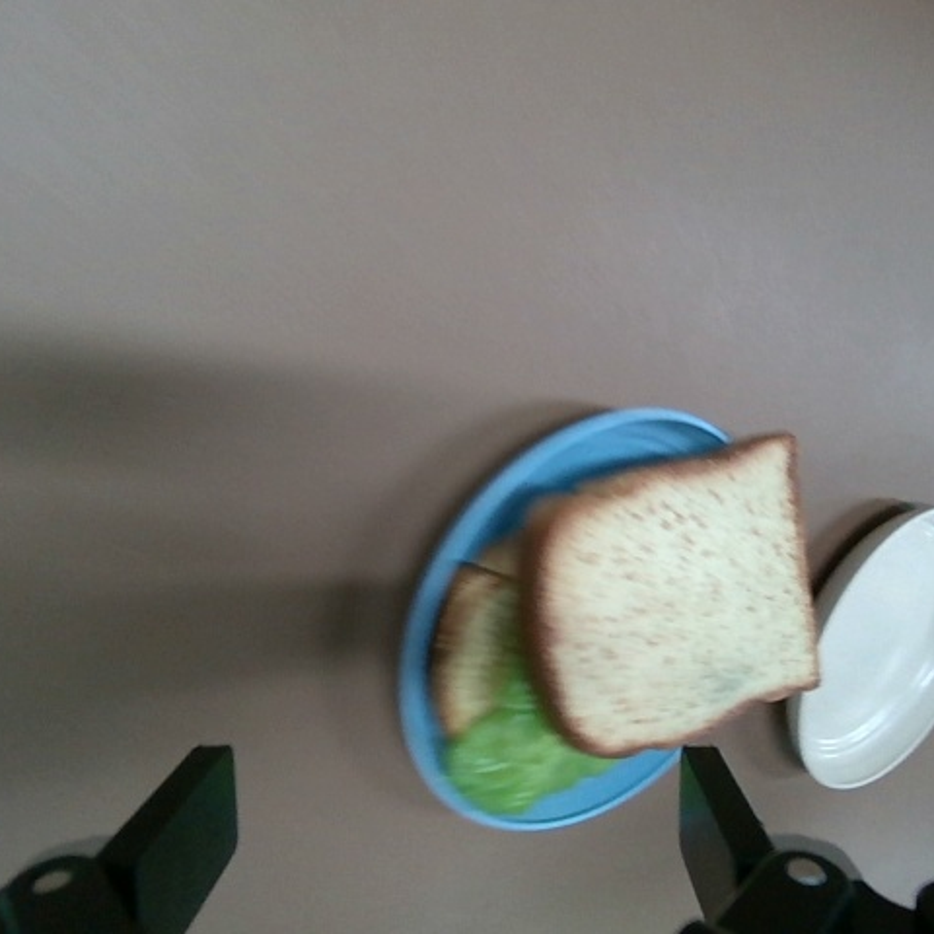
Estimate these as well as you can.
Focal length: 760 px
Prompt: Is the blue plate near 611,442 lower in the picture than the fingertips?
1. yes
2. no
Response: 2. no

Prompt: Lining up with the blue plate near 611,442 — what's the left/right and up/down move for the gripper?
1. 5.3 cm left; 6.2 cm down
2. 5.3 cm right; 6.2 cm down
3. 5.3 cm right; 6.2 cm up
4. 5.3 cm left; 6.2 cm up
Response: 3. 5.3 cm right; 6.2 cm up

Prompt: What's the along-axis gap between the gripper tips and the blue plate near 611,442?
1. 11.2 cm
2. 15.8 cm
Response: 2. 15.8 cm

